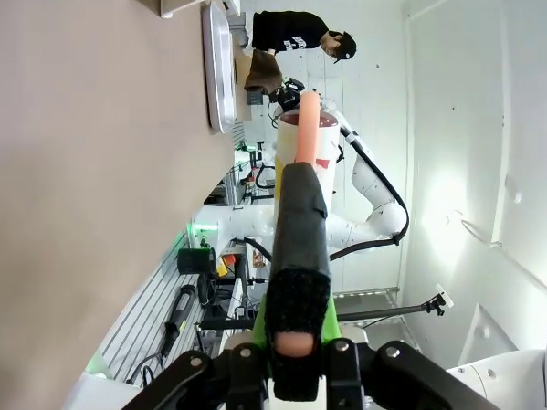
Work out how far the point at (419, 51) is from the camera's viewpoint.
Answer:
3685 millimeters
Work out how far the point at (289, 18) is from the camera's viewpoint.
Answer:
2197 millimeters
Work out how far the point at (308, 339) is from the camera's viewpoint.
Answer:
100 millimeters
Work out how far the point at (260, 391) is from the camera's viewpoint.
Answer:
84 millimeters
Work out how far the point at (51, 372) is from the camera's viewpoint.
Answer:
180 millimeters
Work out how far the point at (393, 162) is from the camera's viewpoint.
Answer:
4294 millimeters
